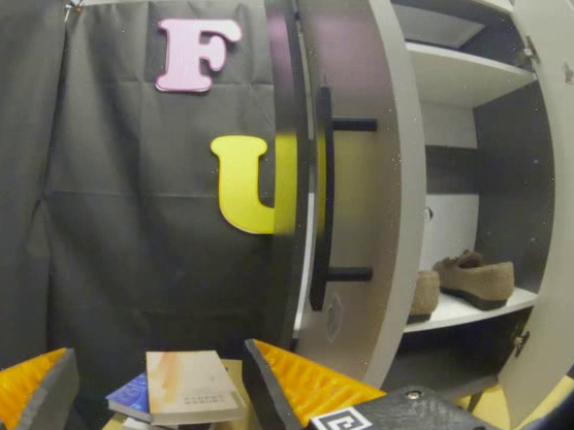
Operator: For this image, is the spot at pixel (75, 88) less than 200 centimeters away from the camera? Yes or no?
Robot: Yes
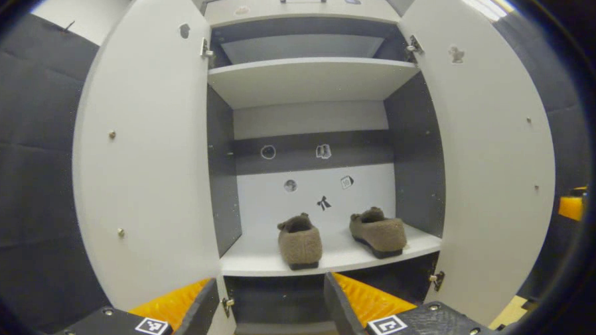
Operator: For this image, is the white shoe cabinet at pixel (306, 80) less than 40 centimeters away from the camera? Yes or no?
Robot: No
